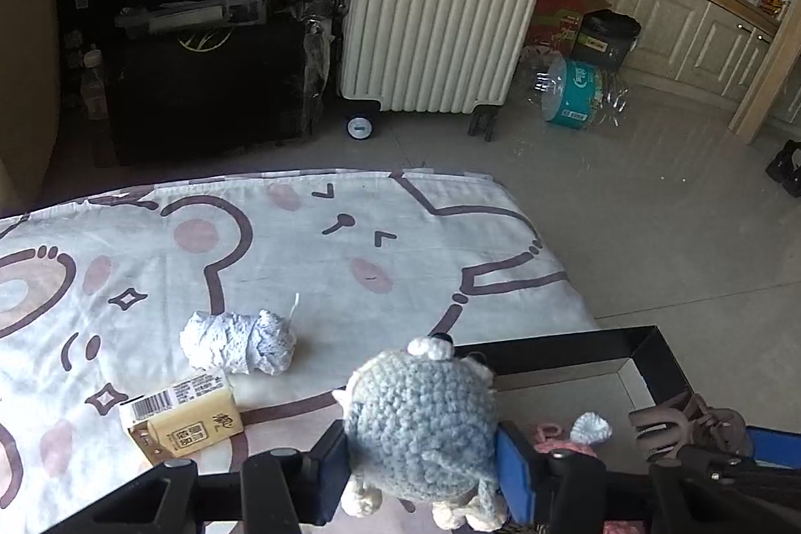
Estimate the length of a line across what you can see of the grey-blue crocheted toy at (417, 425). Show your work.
Actual span ≈ 5.0 cm
Opposite edges: (411, 342), (423, 502)
Span in the image = √((423 − 411)² + (502 − 342)²) = 160 px
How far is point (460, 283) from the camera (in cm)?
45.1
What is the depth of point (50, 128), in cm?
60.3
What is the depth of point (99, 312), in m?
0.351
